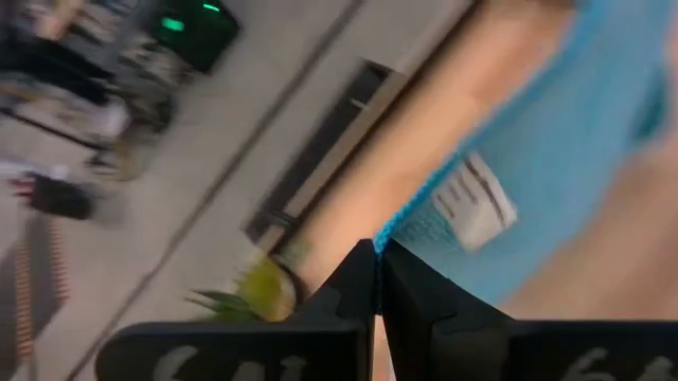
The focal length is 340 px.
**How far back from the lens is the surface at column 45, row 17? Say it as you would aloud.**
two hundred thirteen centimetres

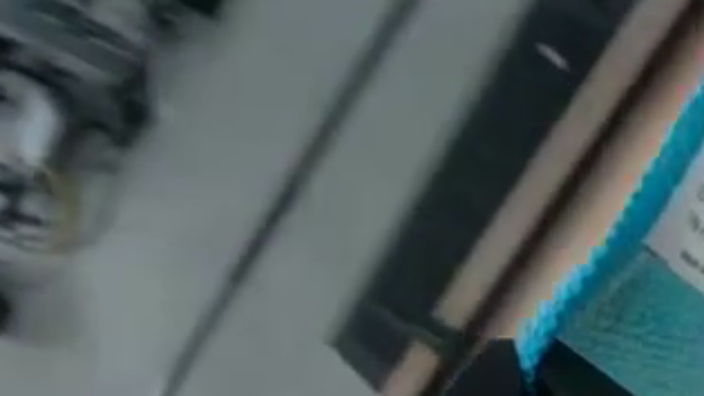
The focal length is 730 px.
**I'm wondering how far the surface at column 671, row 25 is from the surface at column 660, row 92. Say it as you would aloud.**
four centimetres

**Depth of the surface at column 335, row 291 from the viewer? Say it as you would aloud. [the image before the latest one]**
seven centimetres

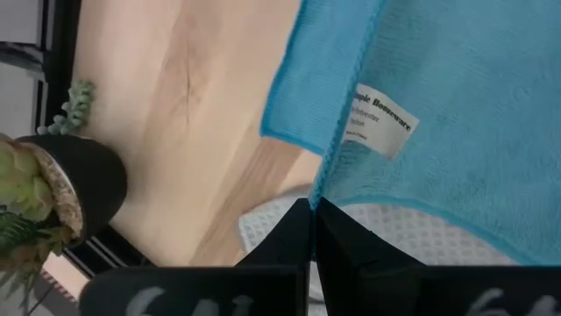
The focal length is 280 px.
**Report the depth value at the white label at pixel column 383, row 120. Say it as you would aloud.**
sixteen centimetres

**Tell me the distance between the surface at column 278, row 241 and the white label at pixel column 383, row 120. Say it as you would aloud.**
twelve centimetres

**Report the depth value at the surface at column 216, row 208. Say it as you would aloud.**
twenty-five centimetres

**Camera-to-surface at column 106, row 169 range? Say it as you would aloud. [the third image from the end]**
two hundred ninety-one centimetres

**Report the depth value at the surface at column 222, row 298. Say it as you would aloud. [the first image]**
forty-three centimetres

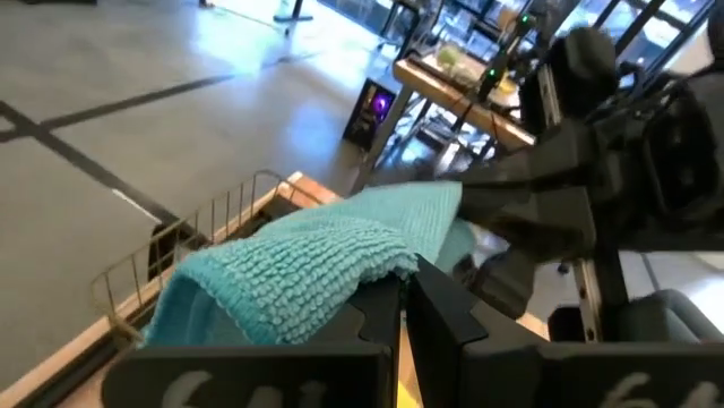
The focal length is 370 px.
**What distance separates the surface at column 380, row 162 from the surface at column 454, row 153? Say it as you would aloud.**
seventy centimetres

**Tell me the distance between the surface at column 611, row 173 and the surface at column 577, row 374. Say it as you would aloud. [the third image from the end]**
forty-one centimetres

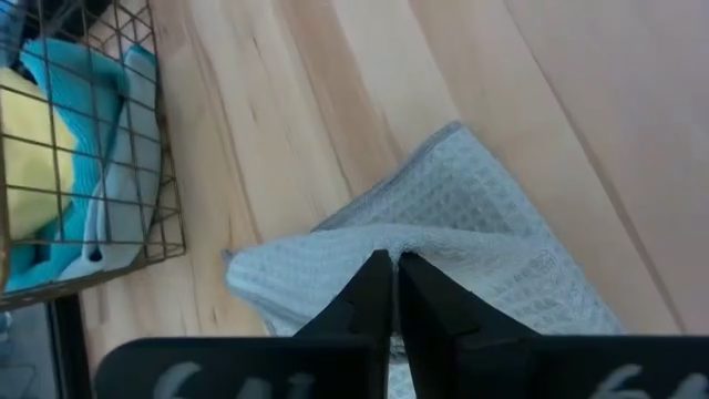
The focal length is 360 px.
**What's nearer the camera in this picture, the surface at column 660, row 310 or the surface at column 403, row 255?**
the surface at column 403, row 255

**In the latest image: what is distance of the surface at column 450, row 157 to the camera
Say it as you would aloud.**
nineteen centimetres

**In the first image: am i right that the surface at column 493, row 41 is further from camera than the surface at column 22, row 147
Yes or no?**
no

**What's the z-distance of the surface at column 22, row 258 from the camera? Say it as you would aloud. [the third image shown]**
twenty-two centimetres

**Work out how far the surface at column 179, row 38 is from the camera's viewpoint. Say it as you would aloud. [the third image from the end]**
twenty-one centimetres

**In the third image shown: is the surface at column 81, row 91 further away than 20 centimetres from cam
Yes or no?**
yes

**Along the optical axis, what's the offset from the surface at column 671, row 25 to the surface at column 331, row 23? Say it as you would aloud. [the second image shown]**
one hundred seventy-nine centimetres

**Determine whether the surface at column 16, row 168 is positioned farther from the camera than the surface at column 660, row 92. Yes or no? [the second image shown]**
yes

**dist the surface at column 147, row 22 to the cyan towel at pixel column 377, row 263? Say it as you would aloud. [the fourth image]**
three hundred fifty-five centimetres

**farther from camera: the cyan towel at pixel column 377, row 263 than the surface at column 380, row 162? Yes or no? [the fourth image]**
no

